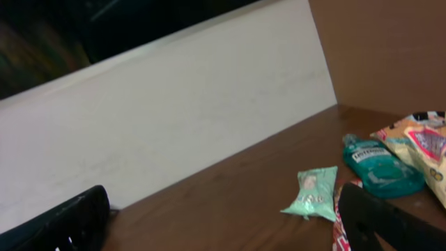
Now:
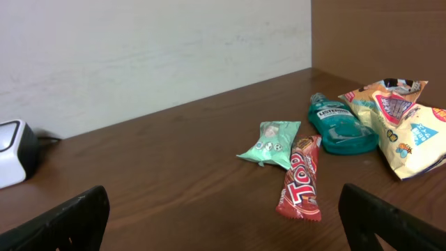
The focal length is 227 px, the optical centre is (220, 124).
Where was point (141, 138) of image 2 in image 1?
[188, 201]
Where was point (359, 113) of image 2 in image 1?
[396, 150]
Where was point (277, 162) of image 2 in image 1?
[322, 214]
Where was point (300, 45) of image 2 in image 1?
[321, 86]
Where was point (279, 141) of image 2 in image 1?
[319, 193]
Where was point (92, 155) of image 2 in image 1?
[147, 224]
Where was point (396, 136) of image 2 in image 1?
[440, 175]
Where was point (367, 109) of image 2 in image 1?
[403, 146]
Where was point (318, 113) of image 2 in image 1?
[353, 156]
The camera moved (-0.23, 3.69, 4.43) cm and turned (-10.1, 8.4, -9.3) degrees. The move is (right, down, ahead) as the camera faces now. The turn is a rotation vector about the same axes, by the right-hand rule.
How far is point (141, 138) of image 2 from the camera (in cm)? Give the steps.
In image 1: (188, 201)
Lens distortion: small
Without the rotation = (188, 201) rotated by (10.1, -8.4, 9.3) degrees = (146, 152)
Shift in y = 152 − 138 = 14 px
Pixels from centre = 152 − 124 = 28 px
Depth = (focal length × move down − pixels from centre × move ahead) / shift = (227 × 3.69 − 28 × 4.43) / 14 = (837.63 − 124.04) / 14 = 713.59 / 14 = 51.0 cm
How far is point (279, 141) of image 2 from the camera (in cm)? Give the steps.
In image 1: (319, 193)
Lens distortion: small
Without the rotation = (319, 193) rotated by (10.1, -8.4, 9.3) degrees = (270, 160)
Shift in y = 160 − 141 = 19 px
Pixels from centre = 160 − 124 = 36 px
Depth = (focal length × move down − pixels from centre × move ahead) / shift = (227 × 3.69 − 36 × 4.43) / 19 = (837.63 − 159.48) / 19 = 678.15 / 19 = 35.7 cm
